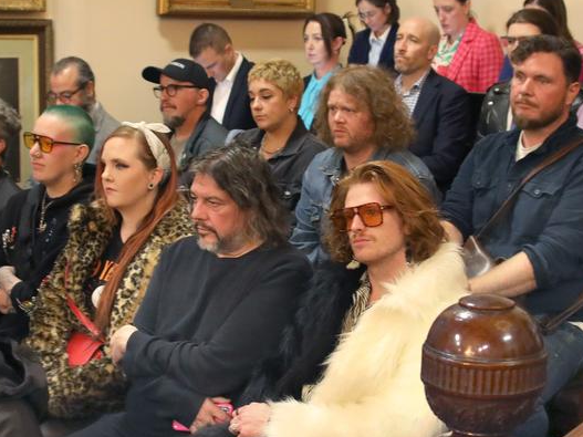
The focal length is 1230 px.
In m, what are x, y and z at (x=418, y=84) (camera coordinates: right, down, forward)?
(0.59, -0.62, 5.66)

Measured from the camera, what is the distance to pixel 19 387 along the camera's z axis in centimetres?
257

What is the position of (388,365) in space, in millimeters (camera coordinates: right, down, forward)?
(225, 341, 2874)

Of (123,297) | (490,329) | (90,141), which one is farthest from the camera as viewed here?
(90,141)

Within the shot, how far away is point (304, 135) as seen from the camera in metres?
4.99

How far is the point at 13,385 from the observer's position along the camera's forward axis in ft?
8.52

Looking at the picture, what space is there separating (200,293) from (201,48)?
3951 millimetres

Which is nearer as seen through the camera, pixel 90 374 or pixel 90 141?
pixel 90 374

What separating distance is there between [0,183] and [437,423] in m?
2.78

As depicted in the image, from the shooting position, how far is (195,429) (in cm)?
334

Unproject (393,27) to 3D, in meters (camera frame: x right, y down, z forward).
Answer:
(0.64, -1.21, 7.73)

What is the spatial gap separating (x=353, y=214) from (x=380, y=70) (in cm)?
136

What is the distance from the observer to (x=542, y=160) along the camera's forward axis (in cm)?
370

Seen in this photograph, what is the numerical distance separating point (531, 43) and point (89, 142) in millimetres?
1782

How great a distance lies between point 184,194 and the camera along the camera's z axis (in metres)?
4.09

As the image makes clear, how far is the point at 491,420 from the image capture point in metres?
1.79

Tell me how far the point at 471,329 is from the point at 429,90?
3912 millimetres

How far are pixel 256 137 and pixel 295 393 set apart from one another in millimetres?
2316

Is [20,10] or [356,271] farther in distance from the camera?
[20,10]

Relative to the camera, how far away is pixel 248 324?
332cm

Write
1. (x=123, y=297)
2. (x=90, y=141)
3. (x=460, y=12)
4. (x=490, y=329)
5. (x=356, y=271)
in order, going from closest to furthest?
1. (x=490, y=329)
2. (x=356, y=271)
3. (x=123, y=297)
4. (x=90, y=141)
5. (x=460, y=12)

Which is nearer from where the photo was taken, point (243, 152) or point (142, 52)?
point (243, 152)

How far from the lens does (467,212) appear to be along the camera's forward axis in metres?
4.03
